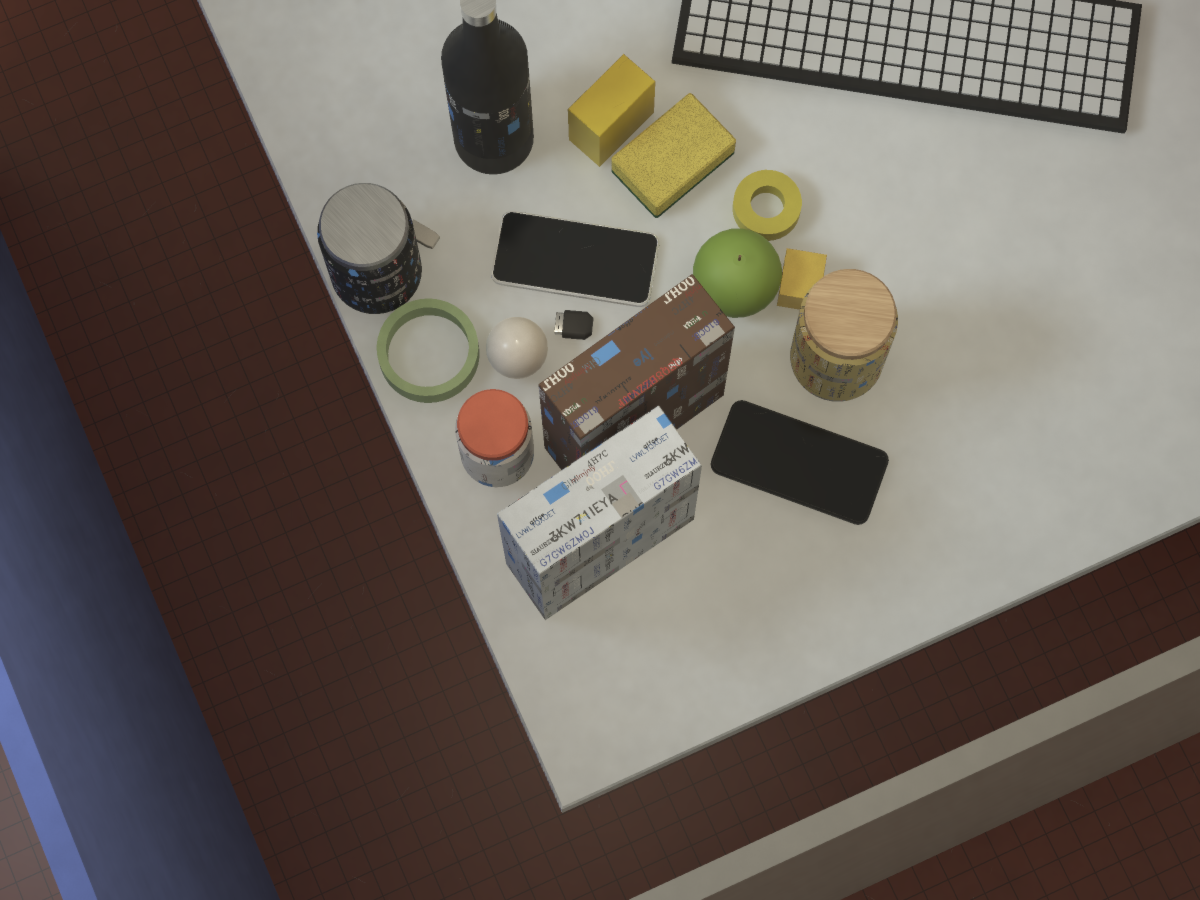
[INFO] line length the box at [639, 373] to the bottle at [488, 90] (feet): 1.0
[INFO] d(the point at [801, 53], the phone at [575, 258]) (feet): 1.0
[INFO] straight-line distance the point at [4, 687] to the point at [738, 469] (feet): 2.7
[INFO] the point at [670, 460] depth (from camera) (feet): 6.8
[INFO] measured depth of the box at [639, 373] (feet): 6.9
